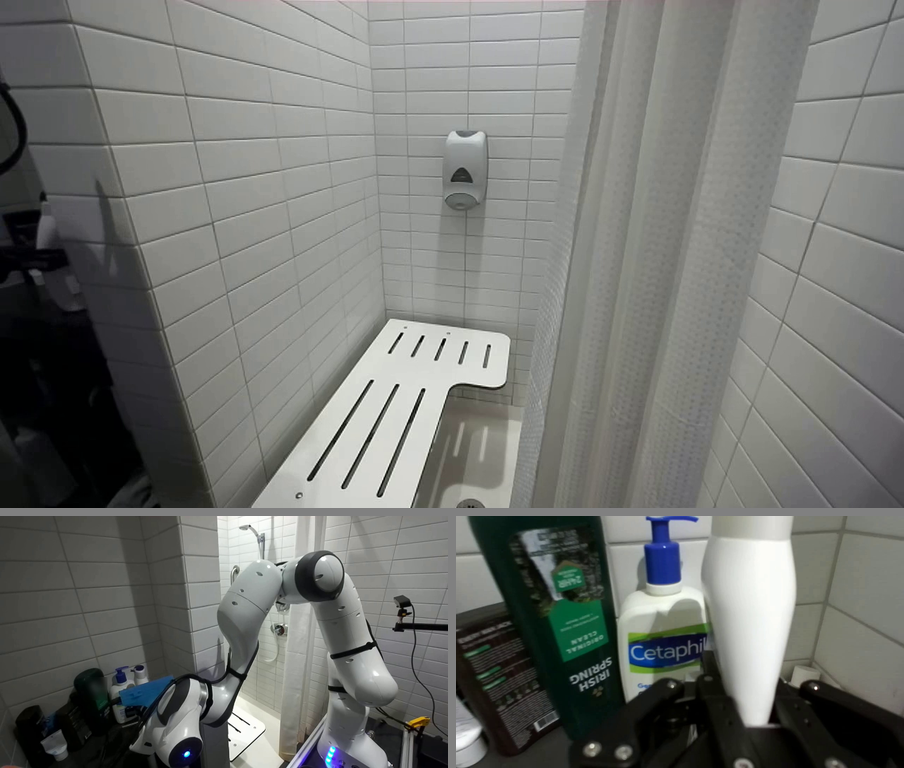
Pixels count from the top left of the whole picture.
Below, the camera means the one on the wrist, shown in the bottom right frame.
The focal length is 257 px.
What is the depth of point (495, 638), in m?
0.22
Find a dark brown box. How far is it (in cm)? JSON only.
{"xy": [505, 681], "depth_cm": 23.0}
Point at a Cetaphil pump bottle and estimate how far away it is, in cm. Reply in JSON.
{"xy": [662, 618], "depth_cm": 21.6}
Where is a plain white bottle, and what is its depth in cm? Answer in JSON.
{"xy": [749, 607], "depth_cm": 10.4}
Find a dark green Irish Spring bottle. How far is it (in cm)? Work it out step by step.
Location: (558, 621)
Edges: (519, 629), (610, 588)
Apparent span = √((610 - 519)² + (629 - 588)²) = 100 px
True span ≈ 8.0 cm
Depth = focal length × true span / apparent span = 257 × 8.0 / 100 = 20.6 cm
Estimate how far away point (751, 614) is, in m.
0.10
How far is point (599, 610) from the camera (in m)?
0.23
